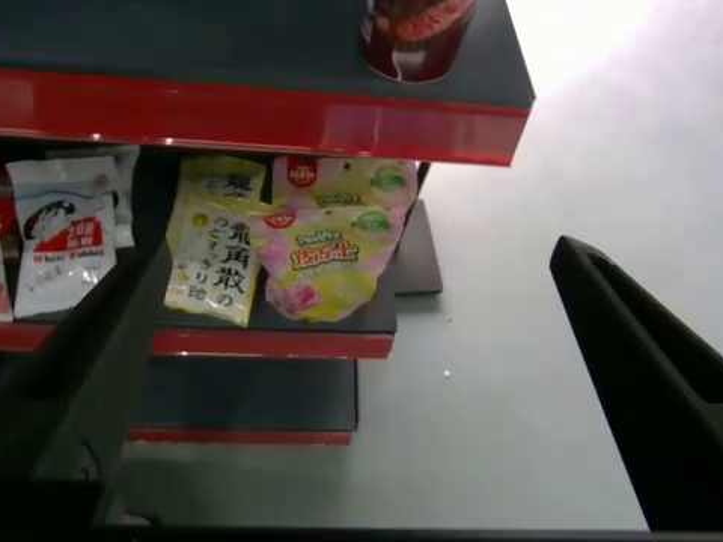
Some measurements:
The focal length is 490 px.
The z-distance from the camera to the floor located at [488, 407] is 121.2 cm.
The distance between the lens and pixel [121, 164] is 72.8 cm.
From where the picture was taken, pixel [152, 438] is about 99.6 cm away.
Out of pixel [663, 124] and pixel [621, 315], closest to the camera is pixel [621, 315].
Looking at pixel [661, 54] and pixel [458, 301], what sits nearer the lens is pixel [458, 301].
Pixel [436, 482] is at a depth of 111.8 cm.
